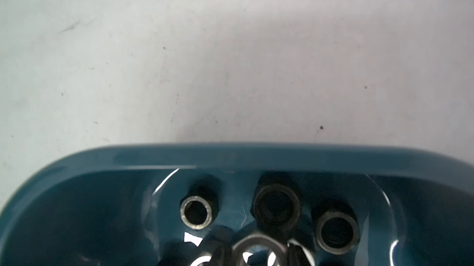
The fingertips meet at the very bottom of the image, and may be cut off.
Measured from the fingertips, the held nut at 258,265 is 0.6 centimetres away.
